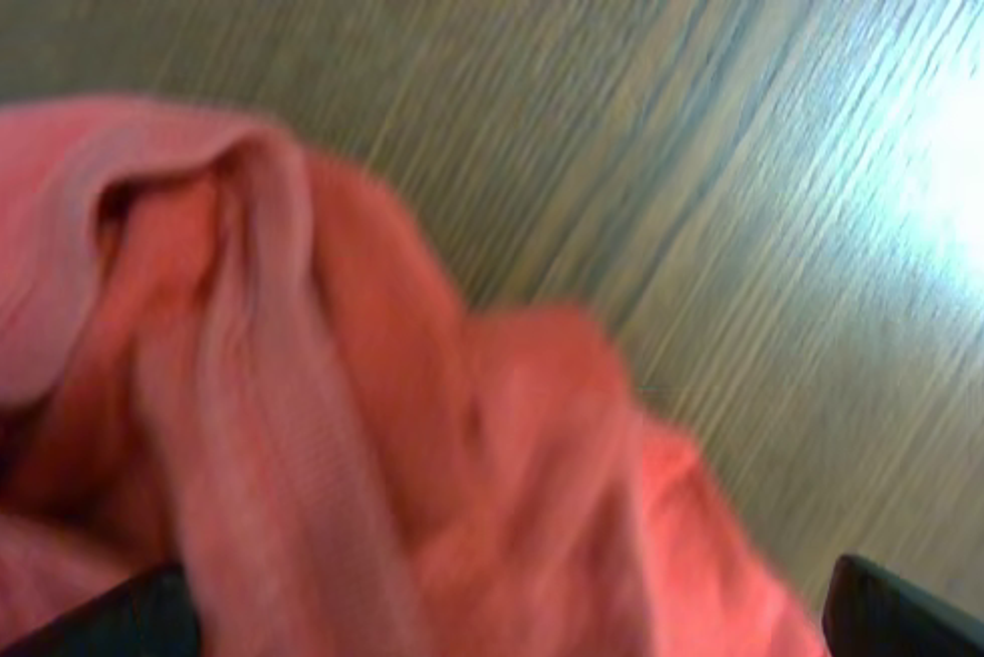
Sideways move to line up with the red cloth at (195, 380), please. Answer in inches. Use a full sentence. -> The left-right offset of the red cloth with respect to the end effector is 2.3 inches left.
Ignoring left-right and up-down, how far ahead of the fingers along the gripper's pointing direction is the red cloth (inches)? Use a full sentence. -> Only counting the approach direction, the red cloth is forward of the fingertip plane by 1.4 inches.
Am I supposed to move up or down in my camera frame to point at the red cloth? Use a full sentence. -> To be aimed dead at the red cloth, I should move in my camera view up.
